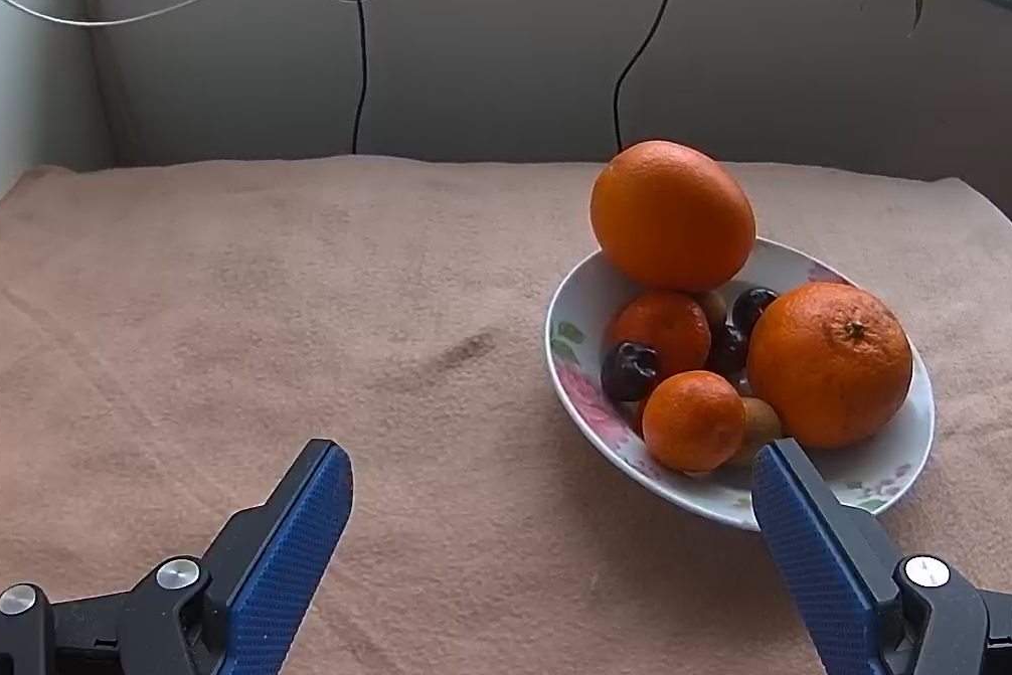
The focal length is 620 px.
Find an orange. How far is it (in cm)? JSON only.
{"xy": [673, 218], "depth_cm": 25.2}
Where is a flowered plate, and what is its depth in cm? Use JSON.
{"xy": [868, 473], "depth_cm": 21.7}
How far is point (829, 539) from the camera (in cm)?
8.1
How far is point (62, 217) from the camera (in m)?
0.316
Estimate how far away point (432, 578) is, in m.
0.192
